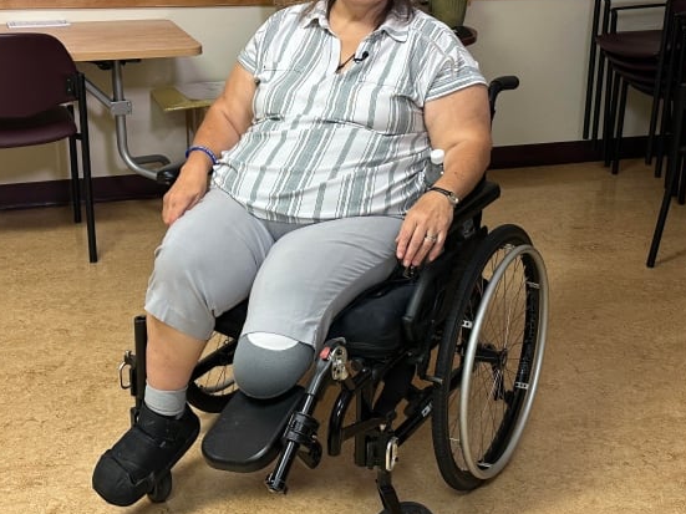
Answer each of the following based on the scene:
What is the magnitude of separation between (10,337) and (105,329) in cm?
25

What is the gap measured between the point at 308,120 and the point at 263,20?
1.87 metres

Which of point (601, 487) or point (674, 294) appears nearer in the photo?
point (601, 487)

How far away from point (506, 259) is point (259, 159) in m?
0.54

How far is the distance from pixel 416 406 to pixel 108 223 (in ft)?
6.48

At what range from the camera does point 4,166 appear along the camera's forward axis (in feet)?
12.2

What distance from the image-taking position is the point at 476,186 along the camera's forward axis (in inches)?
81.9

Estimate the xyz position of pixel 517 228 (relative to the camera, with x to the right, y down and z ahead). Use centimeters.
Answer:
(37, -6, 212)

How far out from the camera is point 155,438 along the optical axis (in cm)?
191

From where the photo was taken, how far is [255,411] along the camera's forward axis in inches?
70.1

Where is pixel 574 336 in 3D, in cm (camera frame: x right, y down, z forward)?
(66, 23, 287)

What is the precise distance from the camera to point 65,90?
3.07m

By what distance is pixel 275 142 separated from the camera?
82.2 inches

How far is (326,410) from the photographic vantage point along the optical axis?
2.49 meters

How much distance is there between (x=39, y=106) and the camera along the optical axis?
3061mm

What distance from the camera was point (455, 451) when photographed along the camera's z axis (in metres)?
2.31

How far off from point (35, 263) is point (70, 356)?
27.2 inches

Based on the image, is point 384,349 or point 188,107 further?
point 188,107

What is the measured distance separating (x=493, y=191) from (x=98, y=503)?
1.05 meters

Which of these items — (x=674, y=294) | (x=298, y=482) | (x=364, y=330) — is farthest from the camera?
(x=674, y=294)

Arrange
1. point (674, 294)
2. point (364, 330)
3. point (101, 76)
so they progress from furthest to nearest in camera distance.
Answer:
point (101, 76) → point (674, 294) → point (364, 330)

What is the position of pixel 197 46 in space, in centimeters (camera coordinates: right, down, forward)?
(-47, -68, 324)

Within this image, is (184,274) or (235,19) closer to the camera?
(184,274)
